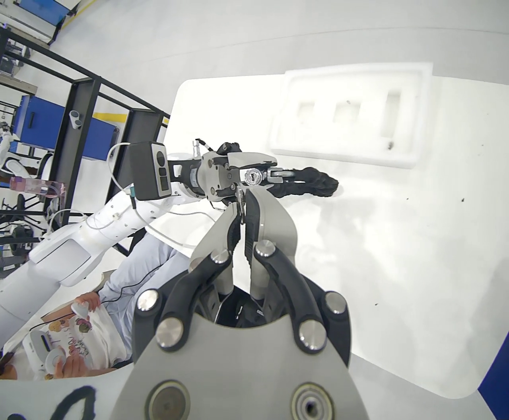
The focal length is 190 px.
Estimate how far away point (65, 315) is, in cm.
72.5
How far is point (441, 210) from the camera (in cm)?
33.7
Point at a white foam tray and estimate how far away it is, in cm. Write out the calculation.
Pixel: (352, 113)
Edge pixels: (280, 100), (426, 116)
Apparent span = √((426 - 280)² + (116 - 100)²) = 147 px
True span ≈ 30.4 cm
Depth = focal length · true span / apparent span = 190 · 30.4 / 147 = 39.3 cm
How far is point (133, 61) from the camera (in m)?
2.00
